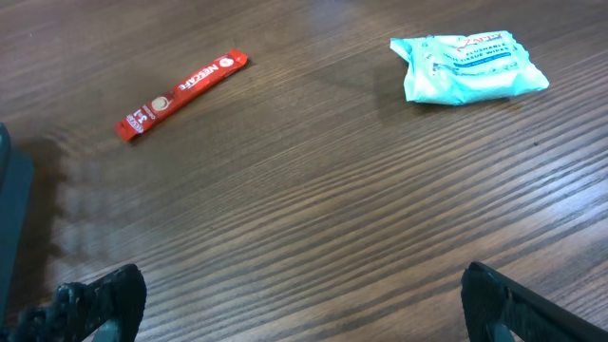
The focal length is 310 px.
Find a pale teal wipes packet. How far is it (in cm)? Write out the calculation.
Position in the image: (470, 66)
Edge pixels: (407, 73), (533, 64)
Apparent span = sqrt((533 - 407)^2 + (73 - 64)^2) = 126 px
Physical span: about 11.1 cm
Distance = focal length * physical span / apparent span = 310 * 11.1 / 126 = 27.3 cm
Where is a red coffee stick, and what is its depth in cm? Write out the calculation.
Position in the image: (181, 95)
Edge pixels: (119, 134), (245, 54)
Apparent span = sqrt((245 - 119)^2 + (134 - 54)^2) = 149 px
Physical span: about 15.8 cm
Distance = focal length * physical span / apparent span = 310 * 15.8 / 149 = 32.9 cm
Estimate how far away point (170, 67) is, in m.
0.36
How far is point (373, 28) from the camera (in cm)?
35.3
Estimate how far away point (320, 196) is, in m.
0.26
